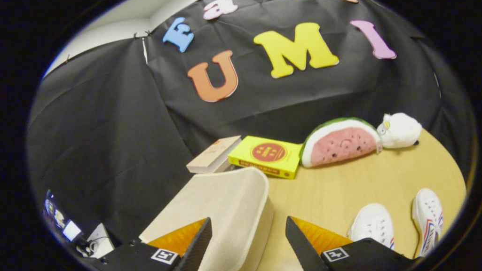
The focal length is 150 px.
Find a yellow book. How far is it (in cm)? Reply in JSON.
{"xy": [269, 155], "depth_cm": 56.8}
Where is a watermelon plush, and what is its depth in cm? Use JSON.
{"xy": [344, 138], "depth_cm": 42.5}
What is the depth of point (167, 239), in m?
0.086
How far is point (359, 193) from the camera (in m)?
0.318
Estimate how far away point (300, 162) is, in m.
0.536
